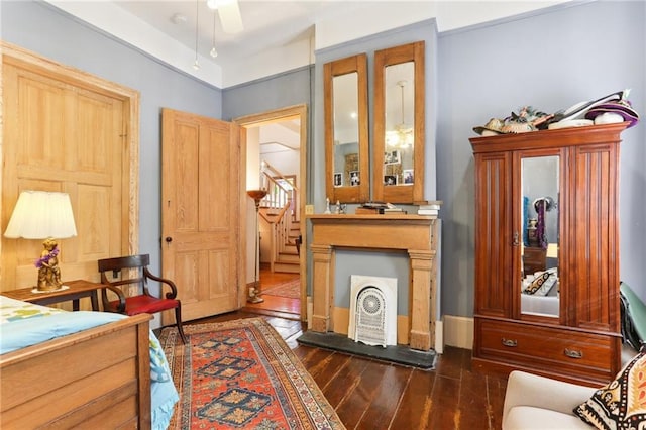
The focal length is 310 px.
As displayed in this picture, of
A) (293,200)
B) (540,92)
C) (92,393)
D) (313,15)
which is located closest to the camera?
(92,393)

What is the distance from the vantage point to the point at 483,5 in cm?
276

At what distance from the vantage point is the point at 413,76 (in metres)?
2.80

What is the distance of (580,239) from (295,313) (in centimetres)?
293

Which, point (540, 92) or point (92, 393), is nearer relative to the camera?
point (92, 393)

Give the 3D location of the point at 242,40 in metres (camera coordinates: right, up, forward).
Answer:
(-0.91, 1.98, 3.56)

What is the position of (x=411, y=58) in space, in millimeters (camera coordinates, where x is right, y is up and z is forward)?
(789, 1402, 2793)

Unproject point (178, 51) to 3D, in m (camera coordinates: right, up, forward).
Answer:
(-1.64, 1.85, 3.54)

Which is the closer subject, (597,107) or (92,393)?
(92,393)

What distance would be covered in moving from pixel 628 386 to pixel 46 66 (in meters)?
3.88

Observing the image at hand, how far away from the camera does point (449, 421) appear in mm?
1807

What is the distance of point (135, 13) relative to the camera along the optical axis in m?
3.06

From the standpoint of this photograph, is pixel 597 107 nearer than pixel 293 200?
Yes

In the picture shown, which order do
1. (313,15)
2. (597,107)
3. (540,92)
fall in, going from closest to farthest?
1. (597,107)
2. (540,92)
3. (313,15)

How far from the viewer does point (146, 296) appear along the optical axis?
2.93 meters

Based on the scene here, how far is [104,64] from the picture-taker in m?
2.89

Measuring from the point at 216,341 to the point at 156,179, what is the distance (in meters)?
1.81

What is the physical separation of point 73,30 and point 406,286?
3.65m

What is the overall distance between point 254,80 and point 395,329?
3.30 m

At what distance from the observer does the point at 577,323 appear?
2.14 metres

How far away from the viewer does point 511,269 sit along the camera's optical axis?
233cm

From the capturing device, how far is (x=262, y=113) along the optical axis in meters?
3.88

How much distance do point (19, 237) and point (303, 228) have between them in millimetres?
2382
